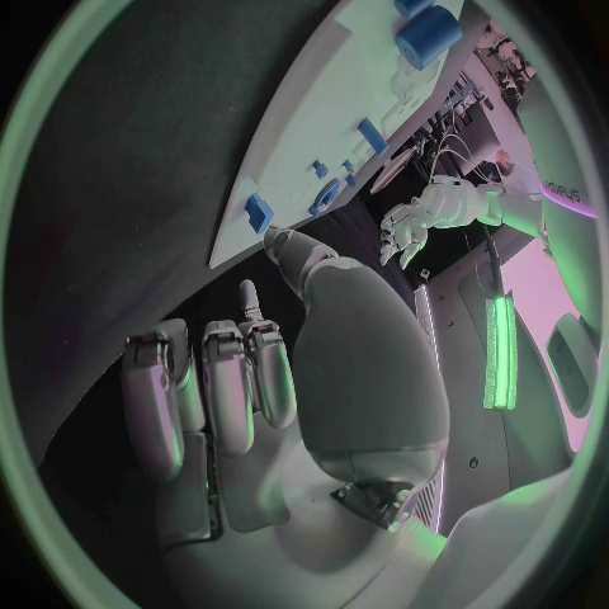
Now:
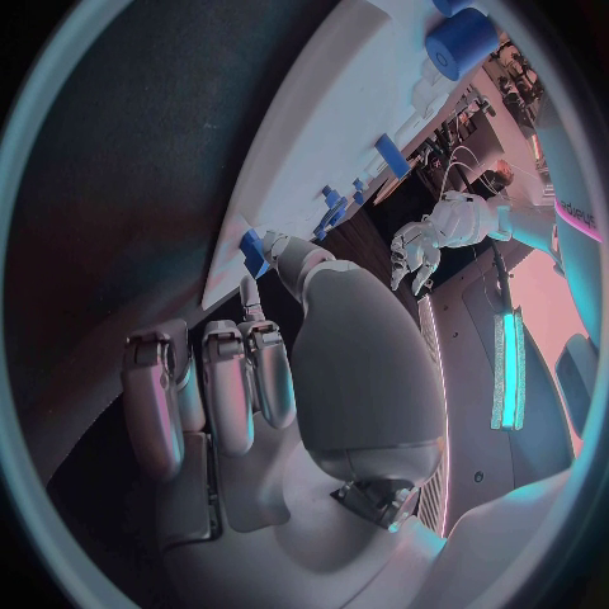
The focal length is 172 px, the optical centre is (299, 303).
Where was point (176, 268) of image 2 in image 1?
[193, 224]
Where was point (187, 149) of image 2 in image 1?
[213, 129]
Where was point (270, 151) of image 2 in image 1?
[270, 134]
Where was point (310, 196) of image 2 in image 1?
[303, 168]
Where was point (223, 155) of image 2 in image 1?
[236, 136]
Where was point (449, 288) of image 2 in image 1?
[445, 279]
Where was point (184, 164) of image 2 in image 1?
[210, 139]
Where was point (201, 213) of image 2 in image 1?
[216, 179]
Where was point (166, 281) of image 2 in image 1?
[183, 235]
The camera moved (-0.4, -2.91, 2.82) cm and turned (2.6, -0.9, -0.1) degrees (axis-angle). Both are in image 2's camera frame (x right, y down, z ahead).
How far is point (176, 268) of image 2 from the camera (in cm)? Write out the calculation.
Same point in image 1: (193, 224)
Lens distortion: too large to triangulate
Depth by eye ≈ 10.1 cm
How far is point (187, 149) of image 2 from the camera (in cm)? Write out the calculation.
Same point in image 1: (213, 129)
Lens distortion: too large to triangulate
Depth by eye ≈ 4.9 cm
